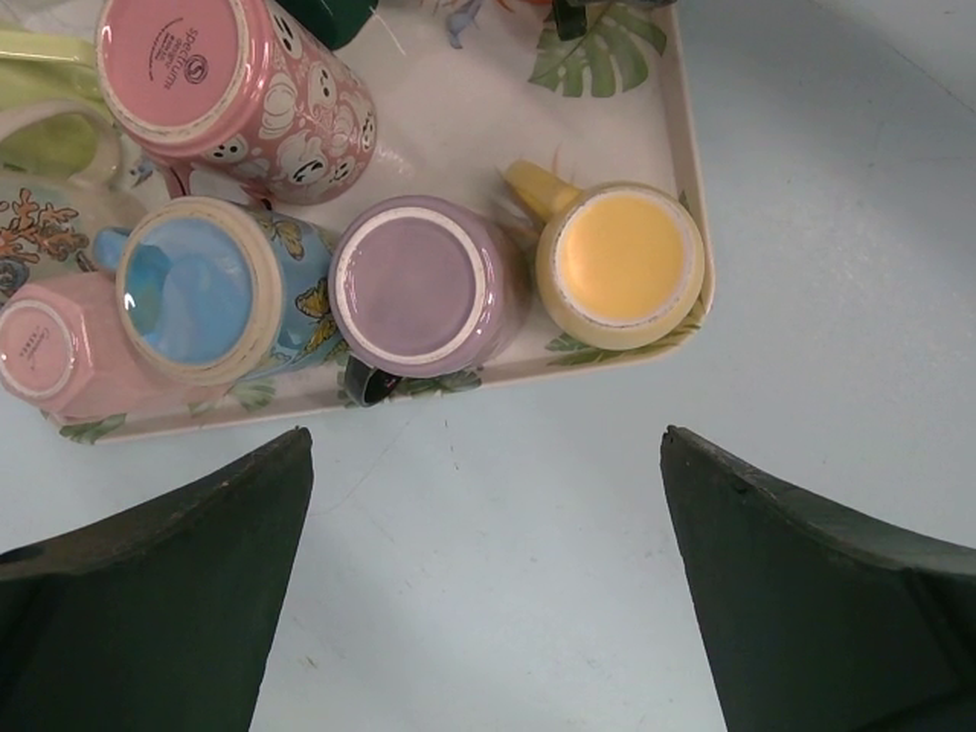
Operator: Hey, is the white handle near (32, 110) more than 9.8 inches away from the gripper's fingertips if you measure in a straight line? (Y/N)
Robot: Y.
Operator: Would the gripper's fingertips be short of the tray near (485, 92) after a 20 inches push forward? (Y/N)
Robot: N.
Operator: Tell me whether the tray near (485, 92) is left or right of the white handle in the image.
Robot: Right.
